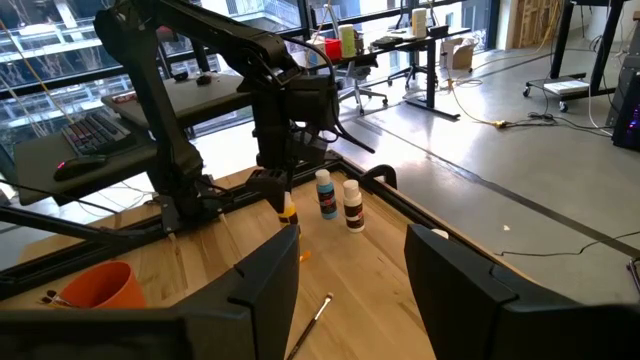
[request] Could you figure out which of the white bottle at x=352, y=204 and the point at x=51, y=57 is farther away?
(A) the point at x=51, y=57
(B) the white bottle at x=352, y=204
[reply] (A) the point at x=51, y=57
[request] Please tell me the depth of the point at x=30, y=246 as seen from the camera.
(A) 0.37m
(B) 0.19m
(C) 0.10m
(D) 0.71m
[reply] (D) 0.71m
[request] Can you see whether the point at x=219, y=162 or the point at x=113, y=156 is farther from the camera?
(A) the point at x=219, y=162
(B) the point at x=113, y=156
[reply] (A) the point at x=219, y=162
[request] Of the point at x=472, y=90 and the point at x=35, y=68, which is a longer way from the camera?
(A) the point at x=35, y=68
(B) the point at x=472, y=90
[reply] (B) the point at x=472, y=90
